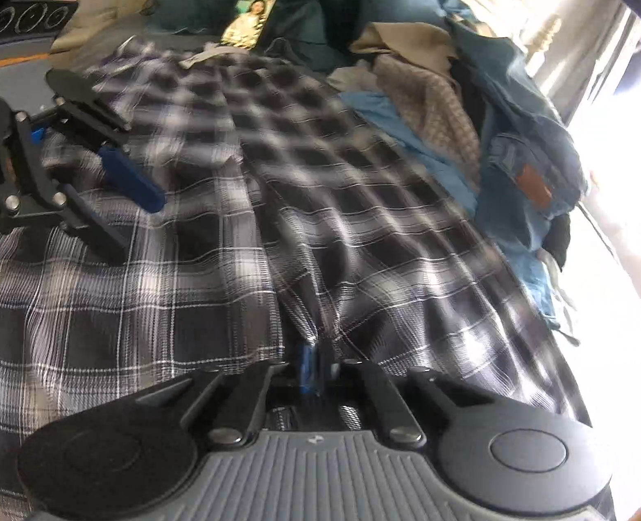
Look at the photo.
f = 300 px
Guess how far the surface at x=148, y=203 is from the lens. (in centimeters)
14.2 centimeters
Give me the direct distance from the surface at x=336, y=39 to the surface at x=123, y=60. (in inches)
17.4 inches
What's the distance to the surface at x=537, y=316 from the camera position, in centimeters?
22.5 centimeters
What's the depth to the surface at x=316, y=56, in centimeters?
48.9 centimeters
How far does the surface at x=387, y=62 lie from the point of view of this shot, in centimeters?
41.6 centimeters
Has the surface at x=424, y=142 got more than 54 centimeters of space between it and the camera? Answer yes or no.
No
